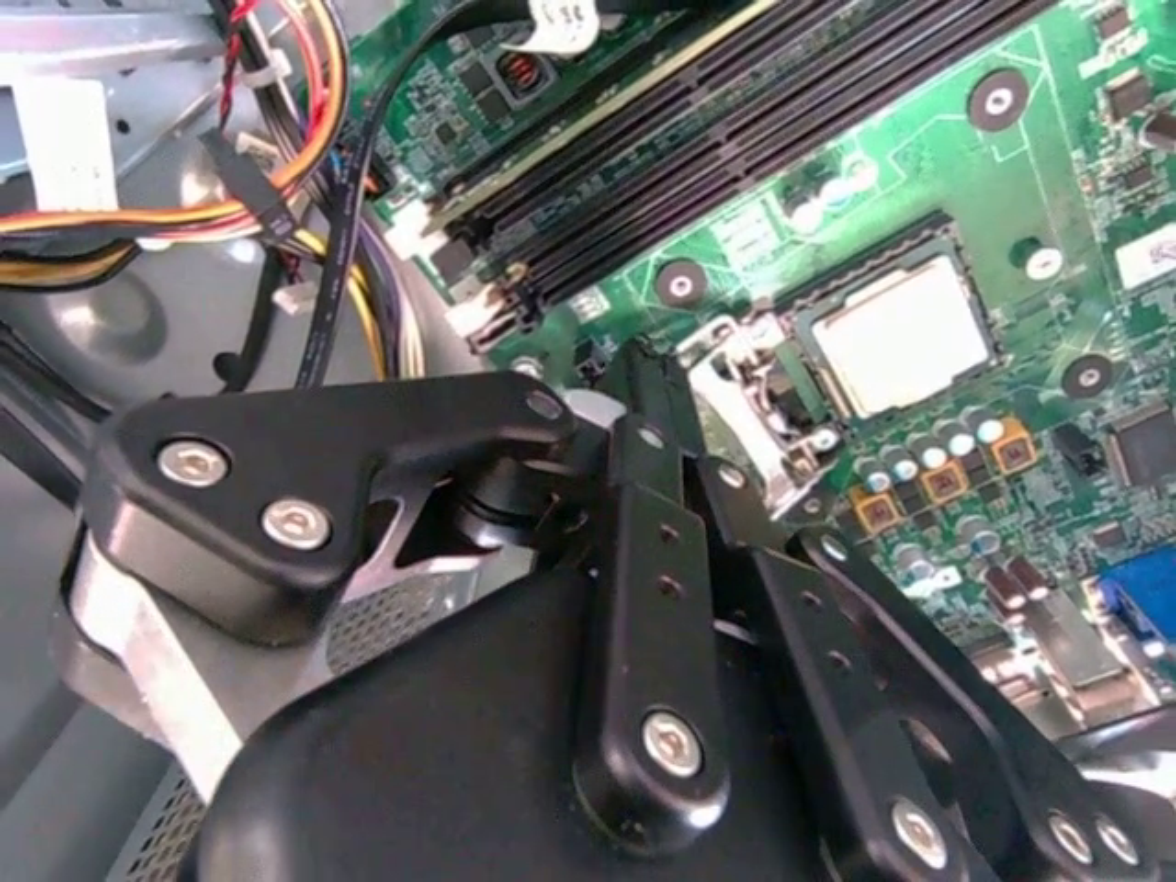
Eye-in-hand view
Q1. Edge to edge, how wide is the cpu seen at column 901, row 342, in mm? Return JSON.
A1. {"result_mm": 34}

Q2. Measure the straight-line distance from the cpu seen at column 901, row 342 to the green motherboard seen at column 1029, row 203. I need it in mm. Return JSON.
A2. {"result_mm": 40}

